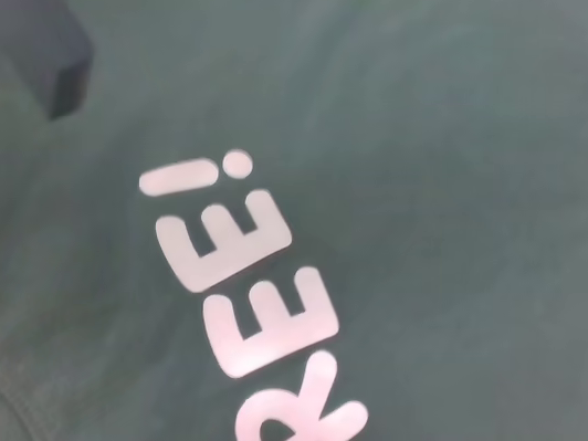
[request] What distance separates pixel x=270, y=95 from the lettering seen at x=253, y=304 (millimetres)?
[reply] around 107 millimeters
[request] For this image, determine the depth of pixel x=201, y=227. Report lengths in millimetres.
[reply] around 293 millimeters
[request] Can you tell me whether pixel x=270, y=95 or the lettering seen at x=253, y=304 is closer to the camera?
[reply] the lettering seen at x=253, y=304
